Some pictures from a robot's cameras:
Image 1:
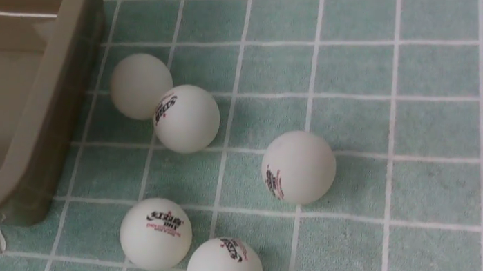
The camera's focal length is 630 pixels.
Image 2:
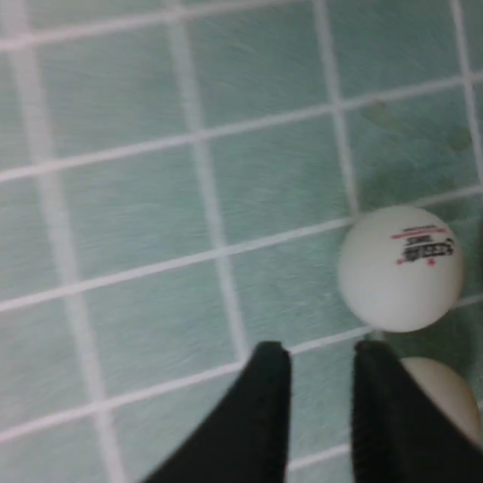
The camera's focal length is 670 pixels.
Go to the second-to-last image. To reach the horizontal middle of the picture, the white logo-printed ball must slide right.
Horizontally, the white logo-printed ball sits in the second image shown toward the right.
